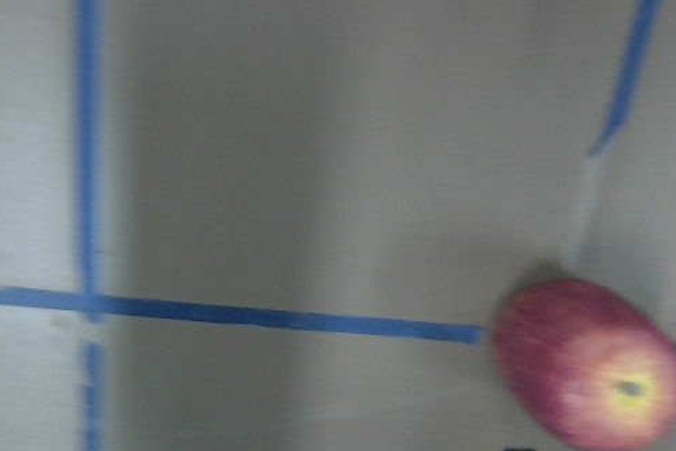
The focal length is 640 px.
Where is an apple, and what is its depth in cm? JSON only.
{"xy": [584, 360], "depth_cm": 28.2}
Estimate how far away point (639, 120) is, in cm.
30.2
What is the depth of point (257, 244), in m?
0.312
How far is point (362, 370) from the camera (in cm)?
33.9
